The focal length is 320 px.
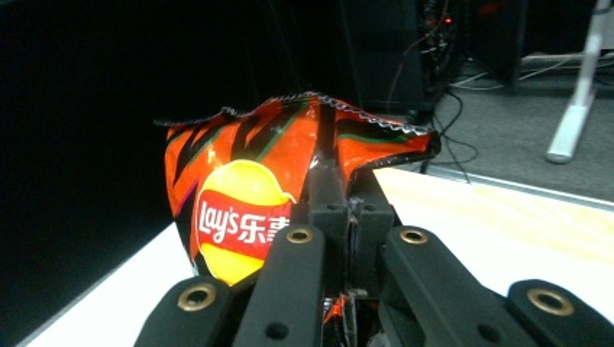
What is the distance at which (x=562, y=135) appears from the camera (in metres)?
1.164

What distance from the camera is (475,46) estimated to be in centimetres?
165.4

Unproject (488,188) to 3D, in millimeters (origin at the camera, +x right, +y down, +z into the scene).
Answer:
(202, 17, 347)

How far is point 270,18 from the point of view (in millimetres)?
1250

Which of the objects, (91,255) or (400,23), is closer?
(91,255)

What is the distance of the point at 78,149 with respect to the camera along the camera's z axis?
2.968 ft

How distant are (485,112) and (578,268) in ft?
4.663

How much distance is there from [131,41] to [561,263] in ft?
3.623

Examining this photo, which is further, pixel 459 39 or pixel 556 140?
pixel 459 39

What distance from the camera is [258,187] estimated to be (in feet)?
0.410

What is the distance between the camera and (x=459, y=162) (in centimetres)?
126.7

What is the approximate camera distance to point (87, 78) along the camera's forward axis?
87.8cm

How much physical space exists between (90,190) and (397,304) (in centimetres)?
110.9

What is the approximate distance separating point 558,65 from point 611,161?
26.23 inches

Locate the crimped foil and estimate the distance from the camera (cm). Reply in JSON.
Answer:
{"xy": [319, 145], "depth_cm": 12.2}

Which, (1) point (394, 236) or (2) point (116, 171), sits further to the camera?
(2) point (116, 171)

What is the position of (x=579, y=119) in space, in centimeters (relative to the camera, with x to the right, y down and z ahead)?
(105.5, -20.7, 120.6)

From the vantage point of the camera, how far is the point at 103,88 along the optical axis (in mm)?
913
